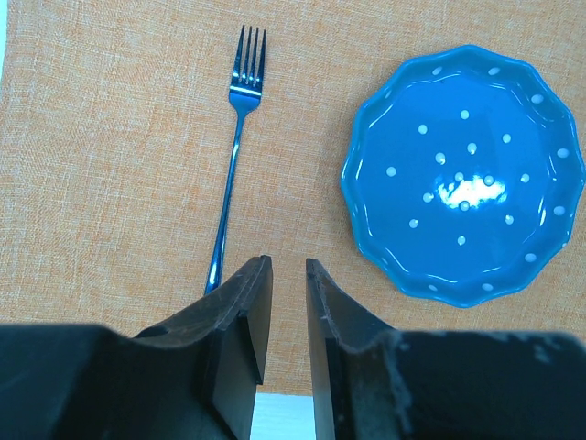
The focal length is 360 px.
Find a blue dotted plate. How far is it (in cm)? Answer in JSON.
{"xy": [467, 174], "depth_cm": 28.8}
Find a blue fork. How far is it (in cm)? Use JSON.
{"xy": [240, 137], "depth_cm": 27.3}
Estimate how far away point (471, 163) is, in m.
0.29
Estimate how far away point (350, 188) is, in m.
0.27
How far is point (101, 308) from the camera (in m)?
0.27
